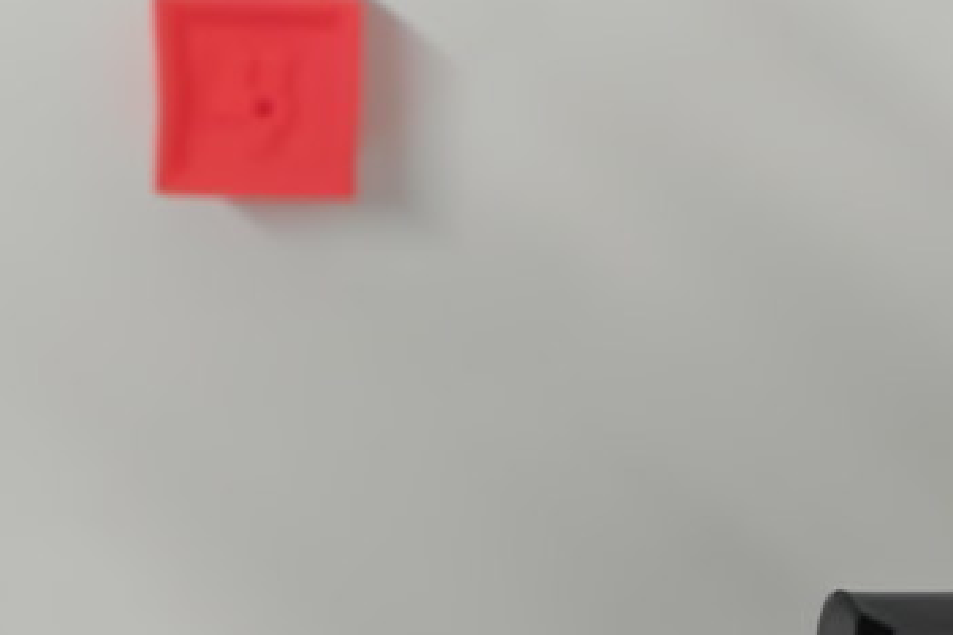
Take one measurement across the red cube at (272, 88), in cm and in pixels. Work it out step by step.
Physical span ~ 5.2 cm
Opposite edges: (161, 85), (359, 91)
Span in pixels = sqrt((359 - 161)**2 + (91 - 85)**2) = 198 px
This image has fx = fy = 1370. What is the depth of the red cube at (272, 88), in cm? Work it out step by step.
Depth = focal length * physical span / span in pixels = 1370 * 5.2 / 198 = 36.0 cm
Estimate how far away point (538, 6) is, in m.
0.40
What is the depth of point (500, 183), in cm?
41.3
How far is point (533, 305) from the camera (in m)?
0.42
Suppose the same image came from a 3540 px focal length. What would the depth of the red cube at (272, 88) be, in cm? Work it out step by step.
Depth = focal length * physical span / span in pixels = 3540 * 5.2 / 198 = 93.0 cm
